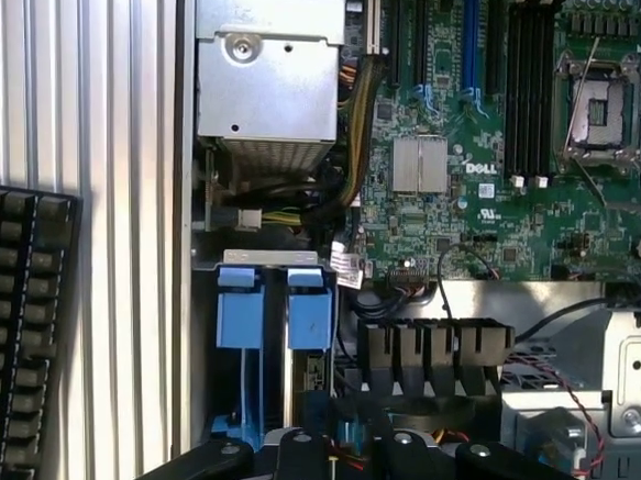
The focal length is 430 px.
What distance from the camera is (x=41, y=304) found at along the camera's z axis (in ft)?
1.009

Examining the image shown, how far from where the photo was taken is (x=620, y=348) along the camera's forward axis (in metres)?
0.287

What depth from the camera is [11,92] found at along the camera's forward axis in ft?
1.086

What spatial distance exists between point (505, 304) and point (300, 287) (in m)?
0.240

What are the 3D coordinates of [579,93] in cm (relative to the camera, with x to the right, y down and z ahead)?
(19.5, -11.0, 32.7)

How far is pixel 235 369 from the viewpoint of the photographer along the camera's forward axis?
24.1 cm

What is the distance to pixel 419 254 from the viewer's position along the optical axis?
35.1 centimetres

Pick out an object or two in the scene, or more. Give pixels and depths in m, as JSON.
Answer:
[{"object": "loose white connector", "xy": [250, 219], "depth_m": 0.252}, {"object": "black keyboard", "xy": [1, 331], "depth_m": 0.304}]

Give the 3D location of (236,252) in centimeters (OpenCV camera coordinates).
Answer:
(-3.9, 0.6, 20.2)

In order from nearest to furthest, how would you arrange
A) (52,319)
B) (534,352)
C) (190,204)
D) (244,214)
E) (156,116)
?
(190,204)
(244,214)
(52,319)
(156,116)
(534,352)

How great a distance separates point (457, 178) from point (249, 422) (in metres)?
0.241

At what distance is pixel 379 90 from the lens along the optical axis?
0.342 metres

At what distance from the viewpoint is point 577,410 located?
285mm

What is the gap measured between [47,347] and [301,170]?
0.233 m

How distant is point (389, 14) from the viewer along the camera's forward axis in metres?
0.338

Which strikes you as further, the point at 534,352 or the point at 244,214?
the point at 534,352

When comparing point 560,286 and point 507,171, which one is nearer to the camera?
point 507,171

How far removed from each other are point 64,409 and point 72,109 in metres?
0.245
